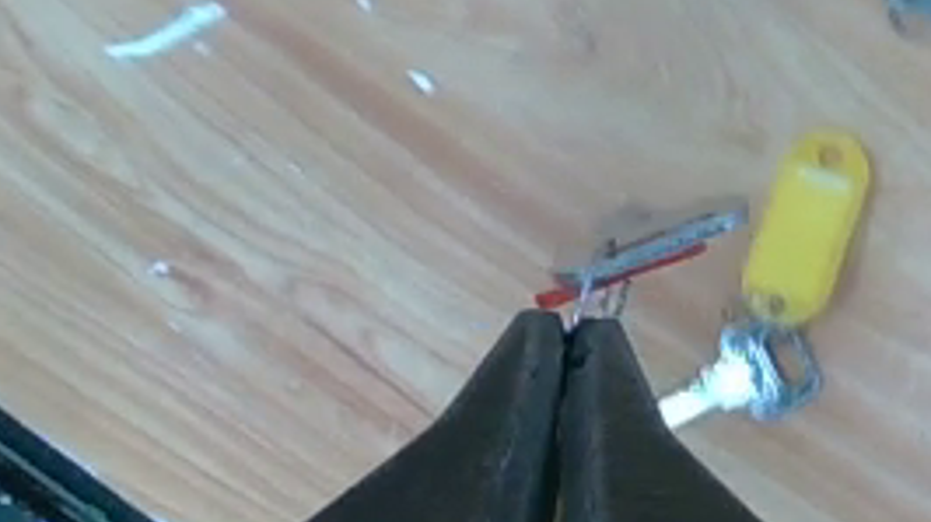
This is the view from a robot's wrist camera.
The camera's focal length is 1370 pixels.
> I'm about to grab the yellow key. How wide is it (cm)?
2.1 cm
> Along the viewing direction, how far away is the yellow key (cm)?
Roughly 32.9 cm.
